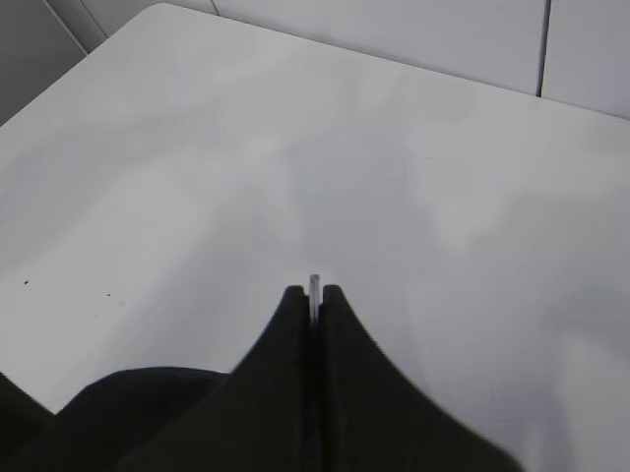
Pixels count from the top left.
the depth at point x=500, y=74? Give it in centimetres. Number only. 37.5
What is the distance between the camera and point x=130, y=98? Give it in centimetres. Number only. 54.8
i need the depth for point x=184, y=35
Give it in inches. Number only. 23.4
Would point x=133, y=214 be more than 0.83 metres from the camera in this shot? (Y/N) N
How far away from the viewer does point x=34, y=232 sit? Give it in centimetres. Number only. 46.1
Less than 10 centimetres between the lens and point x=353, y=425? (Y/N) Y
